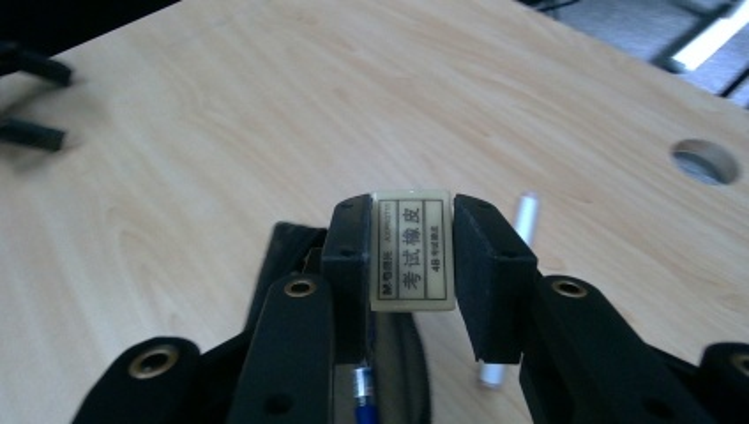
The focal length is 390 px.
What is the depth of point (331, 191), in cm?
31.2
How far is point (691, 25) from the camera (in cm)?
138.0
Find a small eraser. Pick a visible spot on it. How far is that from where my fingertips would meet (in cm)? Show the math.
Where the fingertips would meet: pixel (404, 234), depth: about 11.2 cm
Small eraser: pixel (412, 287), depth: about 9.5 cm
Forward = object depth - fingertip depth = 9.5 - 11.2 = -1.7 cm
Right of the fingertips: about 0.1 cm
Down from the fingertips: about 1.2 cm
Total distance = sqrt(forward^2 + right^2 + down^2) = sqrt((-1.7)^2 + 0.1^2 + 1.2^2) = 2.1 cm
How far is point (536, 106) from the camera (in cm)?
35.5
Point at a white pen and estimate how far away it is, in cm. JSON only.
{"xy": [527, 214], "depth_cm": 28.1}
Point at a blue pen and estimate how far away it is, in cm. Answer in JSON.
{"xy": [363, 373], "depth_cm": 22.4}
